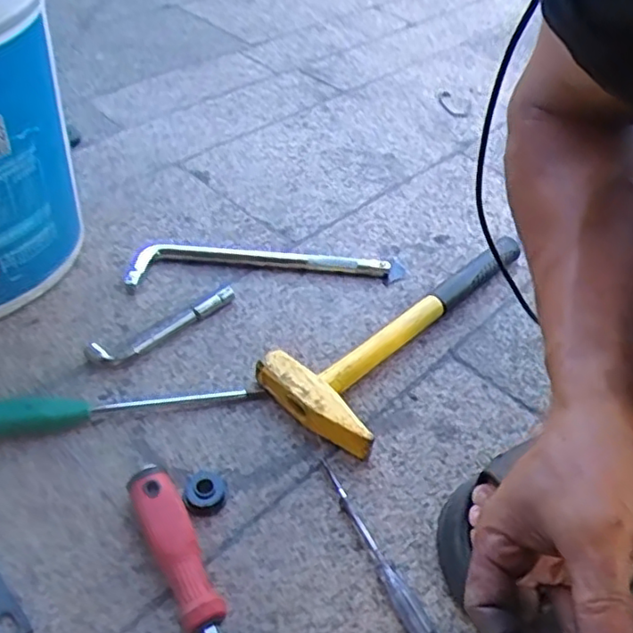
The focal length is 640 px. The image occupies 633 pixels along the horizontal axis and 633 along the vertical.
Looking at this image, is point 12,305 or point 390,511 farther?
point 12,305

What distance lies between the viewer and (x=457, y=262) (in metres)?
0.663

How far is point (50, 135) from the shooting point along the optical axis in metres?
0.565

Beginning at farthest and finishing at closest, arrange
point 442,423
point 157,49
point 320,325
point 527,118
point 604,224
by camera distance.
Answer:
point 157,49, point 320,325, point 442,423, point 527,118, point 604,224

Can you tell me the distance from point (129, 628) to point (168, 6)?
91.3 cm

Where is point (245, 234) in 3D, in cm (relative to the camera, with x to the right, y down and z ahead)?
(-7.4, -8.6, 67.5)

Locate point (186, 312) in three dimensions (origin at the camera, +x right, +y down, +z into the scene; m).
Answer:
(-0.119, -0.004, 0.591)

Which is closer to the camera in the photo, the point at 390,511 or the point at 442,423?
the point at 390,511

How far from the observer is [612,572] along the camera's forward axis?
0.263m

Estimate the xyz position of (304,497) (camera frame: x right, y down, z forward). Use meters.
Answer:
(-0.009, 0.131, 0.467)

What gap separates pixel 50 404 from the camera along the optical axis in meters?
0.490

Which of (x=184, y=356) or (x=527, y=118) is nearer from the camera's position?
(x=527, y=118)

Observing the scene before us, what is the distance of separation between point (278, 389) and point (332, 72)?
0.605 meters

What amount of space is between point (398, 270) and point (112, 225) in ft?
0.983

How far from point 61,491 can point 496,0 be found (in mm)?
1177

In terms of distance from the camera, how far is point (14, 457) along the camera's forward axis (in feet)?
1.545

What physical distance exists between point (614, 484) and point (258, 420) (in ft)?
0.961

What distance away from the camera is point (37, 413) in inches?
18.93

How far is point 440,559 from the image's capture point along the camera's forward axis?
17.34 inches

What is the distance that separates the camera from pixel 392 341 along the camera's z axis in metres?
0.564

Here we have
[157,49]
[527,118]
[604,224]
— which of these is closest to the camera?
[604,224]

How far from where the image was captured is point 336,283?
0.628 meters

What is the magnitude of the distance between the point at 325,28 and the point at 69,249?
626 mm
